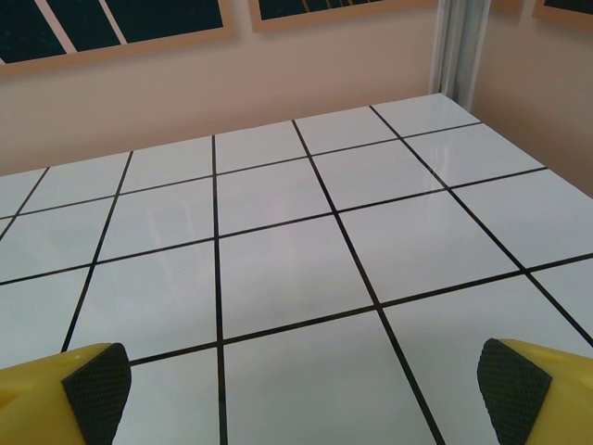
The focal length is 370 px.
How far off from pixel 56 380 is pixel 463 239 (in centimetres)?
26.1

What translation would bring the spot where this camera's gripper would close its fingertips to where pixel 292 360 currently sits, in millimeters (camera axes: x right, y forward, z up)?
(-4, 117, -42)

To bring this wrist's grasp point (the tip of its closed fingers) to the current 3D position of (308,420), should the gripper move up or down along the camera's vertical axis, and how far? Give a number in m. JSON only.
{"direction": "down", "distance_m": 0.063}

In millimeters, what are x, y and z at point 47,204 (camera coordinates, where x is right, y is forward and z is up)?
(-254, 370, 22)

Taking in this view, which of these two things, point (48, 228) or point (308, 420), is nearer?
point (308, 420)

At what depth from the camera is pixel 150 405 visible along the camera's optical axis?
0.20 meters

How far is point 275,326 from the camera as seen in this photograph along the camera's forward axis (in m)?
0.23

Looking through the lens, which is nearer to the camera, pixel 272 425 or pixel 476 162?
pixel 272 425

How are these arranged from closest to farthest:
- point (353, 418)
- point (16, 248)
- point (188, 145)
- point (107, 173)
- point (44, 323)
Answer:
point (353, 418)
point (44, 323)
point (16, 248)
point (107, 173)
point (188, 145)

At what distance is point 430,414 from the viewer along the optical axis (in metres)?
0.18

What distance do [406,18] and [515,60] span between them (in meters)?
0.13

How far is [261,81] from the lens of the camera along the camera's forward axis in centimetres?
44.1

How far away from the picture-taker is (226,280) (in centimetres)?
26.3

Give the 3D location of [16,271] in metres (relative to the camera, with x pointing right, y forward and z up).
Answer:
(-0.229, 0.297, -0.037)

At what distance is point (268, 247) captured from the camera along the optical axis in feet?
0.94

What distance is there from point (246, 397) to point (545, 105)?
0.37 meters

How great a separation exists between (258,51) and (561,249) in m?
0.36

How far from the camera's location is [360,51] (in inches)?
17.39

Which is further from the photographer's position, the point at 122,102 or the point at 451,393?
the point at 122,102

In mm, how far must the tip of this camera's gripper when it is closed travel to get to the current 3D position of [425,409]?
122

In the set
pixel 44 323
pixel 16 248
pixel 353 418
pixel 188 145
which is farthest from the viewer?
pixel 188 145

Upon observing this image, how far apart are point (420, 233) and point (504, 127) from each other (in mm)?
216

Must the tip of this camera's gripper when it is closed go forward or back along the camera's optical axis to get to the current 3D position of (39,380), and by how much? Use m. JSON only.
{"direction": "back", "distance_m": 0.022}

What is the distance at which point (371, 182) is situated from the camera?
33.8cm

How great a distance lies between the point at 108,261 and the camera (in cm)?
29.3

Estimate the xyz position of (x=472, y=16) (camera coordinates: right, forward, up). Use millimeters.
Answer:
(200, 411, 239)

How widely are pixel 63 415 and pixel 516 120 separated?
1.456 ft
